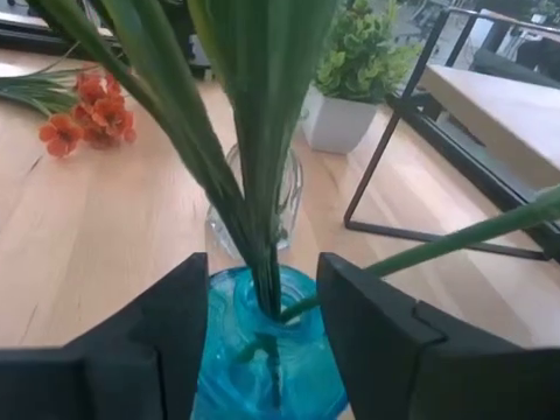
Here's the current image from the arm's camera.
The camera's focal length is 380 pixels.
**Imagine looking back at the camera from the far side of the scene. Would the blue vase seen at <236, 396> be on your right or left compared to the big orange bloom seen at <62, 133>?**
Left

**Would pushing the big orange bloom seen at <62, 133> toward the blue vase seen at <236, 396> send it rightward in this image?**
Yes

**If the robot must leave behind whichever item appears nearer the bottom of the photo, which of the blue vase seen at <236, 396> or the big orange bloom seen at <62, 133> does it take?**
The big orange bloom

